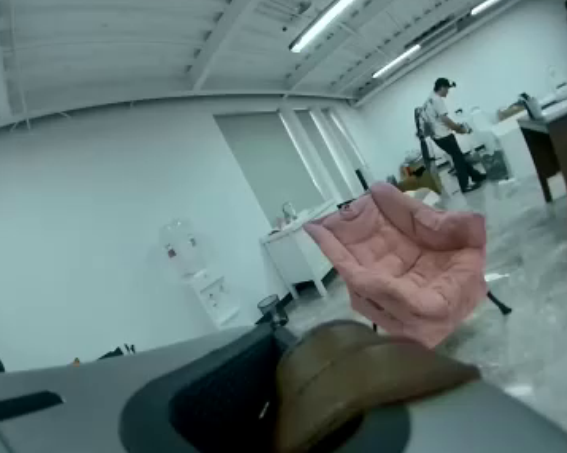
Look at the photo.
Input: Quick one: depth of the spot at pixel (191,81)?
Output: 2.37 m
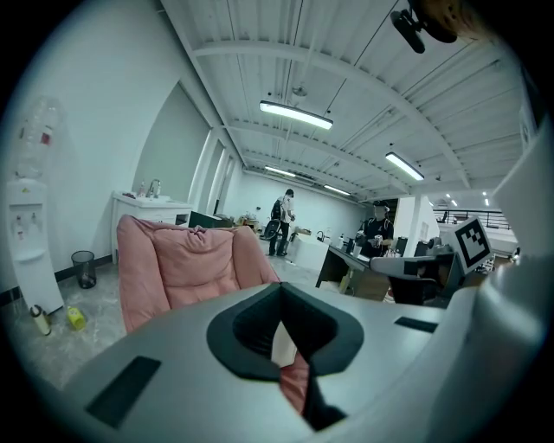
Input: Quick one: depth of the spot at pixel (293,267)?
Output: 2.54 m
